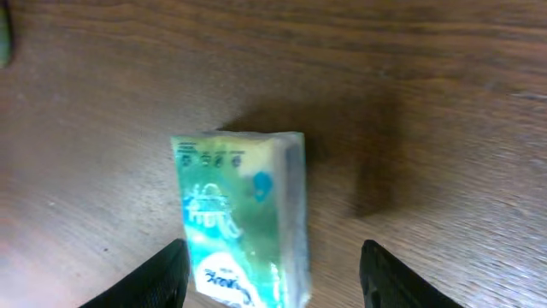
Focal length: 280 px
The spot at pixel (111, 133) is at a depth of 17.5 cm.
From the viewpoint of this photo, the spot at pixel (285, 183) is 9.5 cm away.
The 3D distance between the spot at pixel (53, 243) and the spot at pixel (459, 193) comes to 30.8 cm.
The vector from the spot at pixel (261, 138) to the spot at pixel (315, 103) has a length of 3.0 cm.
From the viewpoint of this photo, the spot at pixel (315, 103) is 11.1 cm away.
The distance from the camera to the spot at pixel (53, 243) comes out to 24.6 cm.
The spot at pixel (132, 14) lies at roughly 14.7 cm from the camera.
The spot at pixel (459, 193) is at a depth of 9.5 cm.
